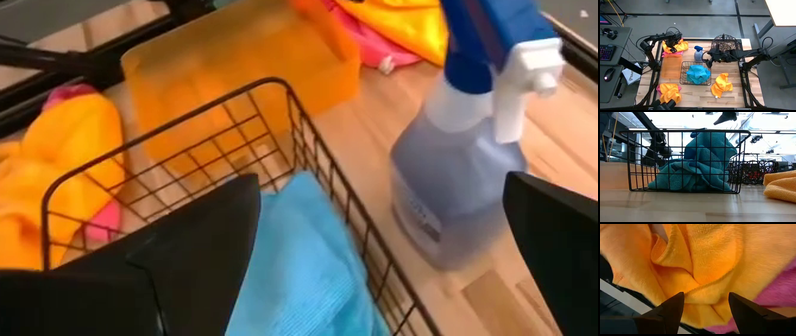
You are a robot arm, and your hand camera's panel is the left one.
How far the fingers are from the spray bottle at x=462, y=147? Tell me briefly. About 0.162 m.
